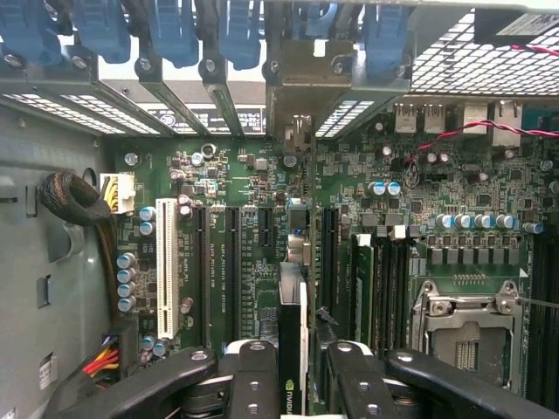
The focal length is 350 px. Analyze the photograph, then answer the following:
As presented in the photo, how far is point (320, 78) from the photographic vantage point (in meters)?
0.11

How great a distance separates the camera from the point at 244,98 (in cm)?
13.1

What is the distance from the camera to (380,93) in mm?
116

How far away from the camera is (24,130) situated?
0.474ft

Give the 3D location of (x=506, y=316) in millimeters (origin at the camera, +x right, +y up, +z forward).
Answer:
(152, -69, 227)

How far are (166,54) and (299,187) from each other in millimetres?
133

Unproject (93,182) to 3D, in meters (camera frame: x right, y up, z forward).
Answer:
(-0.111, 0.019, 0.205)

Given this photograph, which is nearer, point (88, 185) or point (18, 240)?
point (18, 240)

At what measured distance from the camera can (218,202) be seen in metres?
0.22

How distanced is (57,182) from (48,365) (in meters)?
0.09

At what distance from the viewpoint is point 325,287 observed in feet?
0.73

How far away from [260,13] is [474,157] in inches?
7.21

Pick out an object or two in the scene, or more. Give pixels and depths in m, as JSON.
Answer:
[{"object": "CPU socket", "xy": [463, 332], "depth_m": 0.228}, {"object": "gpu", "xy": [293, 313], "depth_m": 0.116}, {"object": "green motherboard", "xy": [228, 174], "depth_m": 0.219}]

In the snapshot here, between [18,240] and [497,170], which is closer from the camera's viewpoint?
[18,240]

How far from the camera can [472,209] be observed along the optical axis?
0.23 metres

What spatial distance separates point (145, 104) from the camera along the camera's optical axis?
0.14m

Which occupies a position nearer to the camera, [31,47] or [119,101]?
[31,47]

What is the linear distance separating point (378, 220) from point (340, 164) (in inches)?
1.73
